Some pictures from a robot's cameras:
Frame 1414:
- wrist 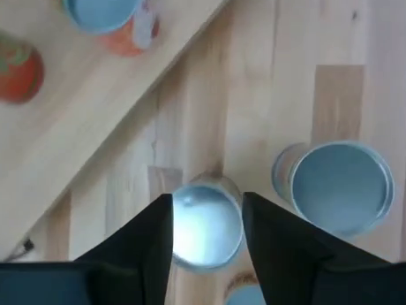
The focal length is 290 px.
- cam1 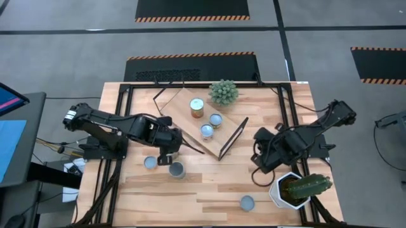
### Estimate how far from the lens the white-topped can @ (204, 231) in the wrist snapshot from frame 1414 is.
Around 8.6 inches.

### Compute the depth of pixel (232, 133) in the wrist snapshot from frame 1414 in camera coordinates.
Around 12.2 inches.

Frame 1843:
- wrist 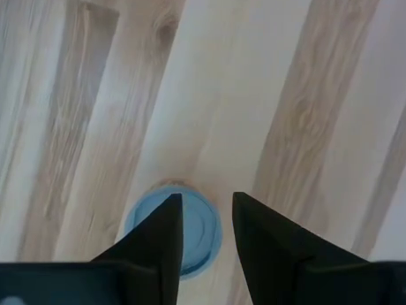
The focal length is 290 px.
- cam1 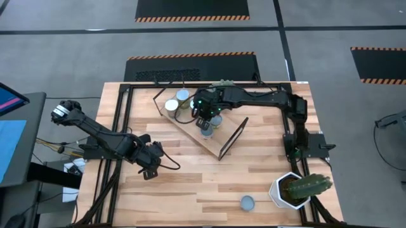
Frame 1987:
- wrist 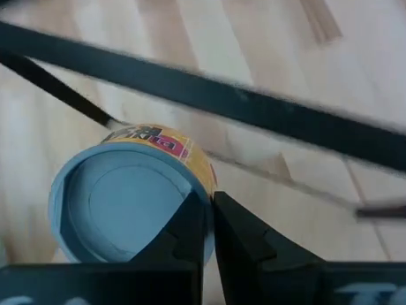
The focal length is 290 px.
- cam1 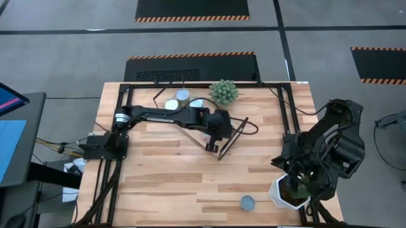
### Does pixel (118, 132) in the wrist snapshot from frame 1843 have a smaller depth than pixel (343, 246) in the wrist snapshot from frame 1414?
Nope.

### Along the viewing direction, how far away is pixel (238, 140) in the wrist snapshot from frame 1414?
Around 12.2 inches.

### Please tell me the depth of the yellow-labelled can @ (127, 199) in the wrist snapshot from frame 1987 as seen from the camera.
Around 4.4 inches.

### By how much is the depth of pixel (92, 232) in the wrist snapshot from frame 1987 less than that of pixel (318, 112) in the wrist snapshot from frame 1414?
7.4 inches.

